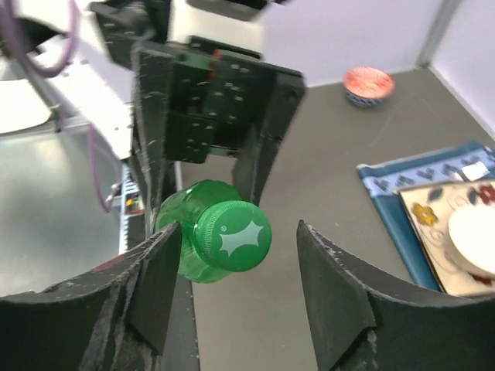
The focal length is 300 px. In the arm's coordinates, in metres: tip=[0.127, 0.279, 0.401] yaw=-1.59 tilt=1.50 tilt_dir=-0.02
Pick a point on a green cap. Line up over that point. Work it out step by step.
Green cap: at (233, 236)
Going straight down, the gripper lands at: (239, 229)
Gap right in the picture ≈ -0.002 m
Gap up in the picture ≈ -0.016 m
Picture right, in the arm's axes = (cos(yaw), sin(yaw)) = (cos(-1.59), sin(-1.59)) = (-0.019, -1.000)
Picture up, in the arm's axes = (-sin(yaw), cos(yaw)) = (1.000, -0.019)
Move = gap right × picture right + gap up × picture up = -0.002 × (-0.019, -1.000) + (-0.016) × (1.000, -0.019) = (-0.016, 0.002) m
New position = tip + move = (0.127, 0.279) + (-0.016, 0.002) = (0.111, 0.281) m
Length of the move = √((-0.016)² + 0.002²) = 0.016 m
Lined up already (within 0.02 m)? 0.016 < 0.02, so yes
